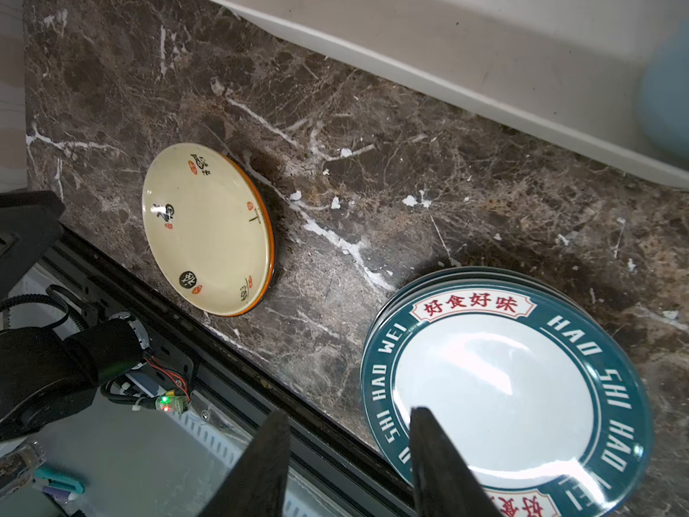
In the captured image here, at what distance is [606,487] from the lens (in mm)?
189

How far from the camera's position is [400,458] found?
24.8 cm

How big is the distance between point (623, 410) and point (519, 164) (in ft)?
0.51

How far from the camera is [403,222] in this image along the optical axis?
23.5 centimetres

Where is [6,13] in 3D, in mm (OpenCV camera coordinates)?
(-429, -292, 385)

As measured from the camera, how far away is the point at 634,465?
0.583 ft

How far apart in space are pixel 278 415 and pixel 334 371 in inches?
8.33

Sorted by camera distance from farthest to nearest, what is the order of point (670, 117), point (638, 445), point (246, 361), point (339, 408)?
point (246, 361)
point (339, 408)
point (638, 445)
point (670, 117)

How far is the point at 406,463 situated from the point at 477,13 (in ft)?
1.02

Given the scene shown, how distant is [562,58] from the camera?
0.571ft

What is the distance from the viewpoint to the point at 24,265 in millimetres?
147

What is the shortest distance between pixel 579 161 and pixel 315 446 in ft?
1.10

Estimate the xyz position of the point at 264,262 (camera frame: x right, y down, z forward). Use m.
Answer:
(-0.068, 0.003, 0.259)

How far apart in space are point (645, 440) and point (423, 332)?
0.14 metres

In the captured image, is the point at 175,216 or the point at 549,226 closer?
the point at 549,226

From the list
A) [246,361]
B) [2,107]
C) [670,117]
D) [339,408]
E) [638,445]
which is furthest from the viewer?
[2,107]

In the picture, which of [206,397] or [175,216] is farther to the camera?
[206,397]

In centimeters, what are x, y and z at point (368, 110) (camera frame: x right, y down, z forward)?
(1.9, -10.6, 22.6)

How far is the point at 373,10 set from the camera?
20.7cm

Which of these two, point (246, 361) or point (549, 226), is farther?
point (246, 361)

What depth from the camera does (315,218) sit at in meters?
0.26

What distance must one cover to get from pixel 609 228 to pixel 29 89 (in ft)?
2.03

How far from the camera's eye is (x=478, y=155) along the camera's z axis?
8.08 inches
